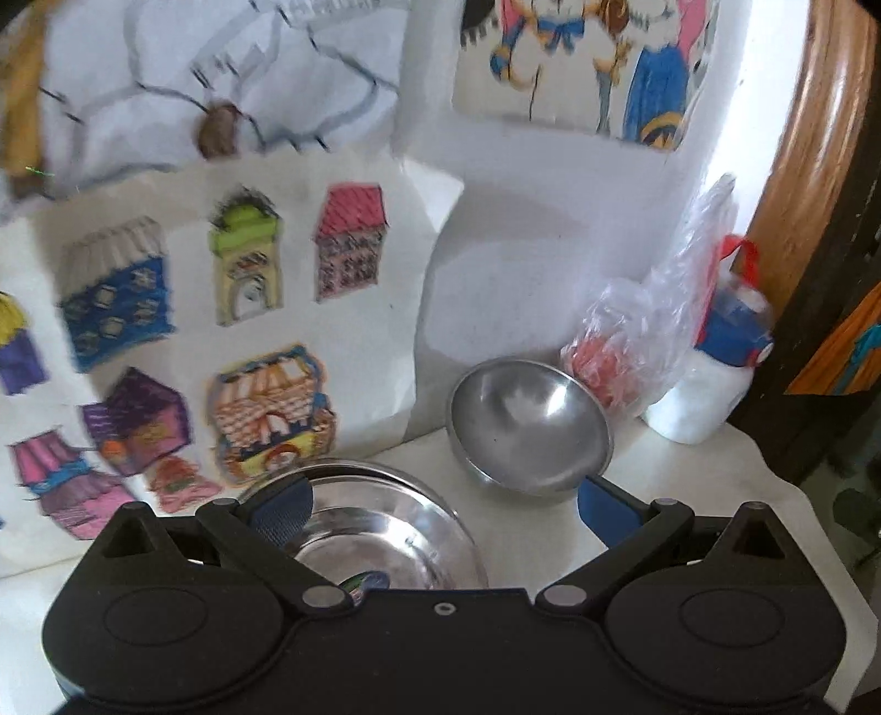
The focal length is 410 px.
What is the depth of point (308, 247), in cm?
18.3
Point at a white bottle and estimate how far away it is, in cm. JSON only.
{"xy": [711, 388], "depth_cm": 31.0}
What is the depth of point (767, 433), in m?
0.681
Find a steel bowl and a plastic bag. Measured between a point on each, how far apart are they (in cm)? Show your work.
Steel bowl: at (524, 425), depth ≈ 32.2 cm
Plastic bag: at (631, 344), depth ≈ 29.2 cm
Difference in the image plane ≈ 10.3 cm
Depth difference = 32.2 - 29.2 = 3.0 cm
Straight-line distance = √(difference in the image plane² + depth difference²) = √(10.3² + 3.0²) = 10.7 cm
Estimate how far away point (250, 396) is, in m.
0.218
